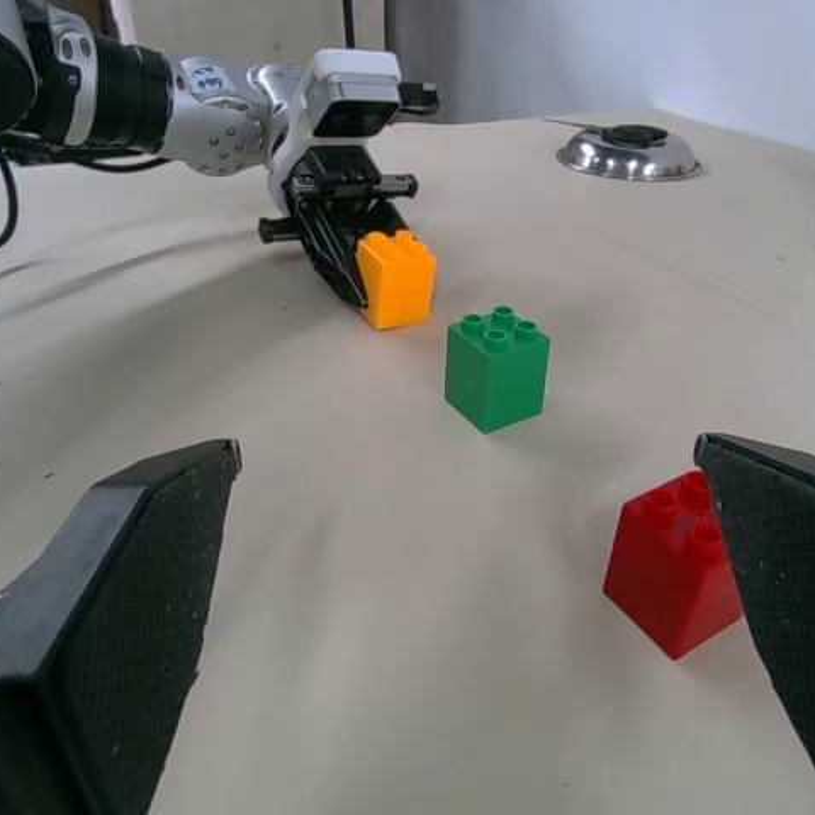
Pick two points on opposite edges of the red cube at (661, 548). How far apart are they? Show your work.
Real size ~ 5.1 cm
Edges: (636, 498), (707, 640)
Size in pixels = sqrt((707 - 636)**2 + (640 - 498)**2) = 159 px
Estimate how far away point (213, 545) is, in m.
0.094
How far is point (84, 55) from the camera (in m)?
0.335
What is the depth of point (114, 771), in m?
0.063
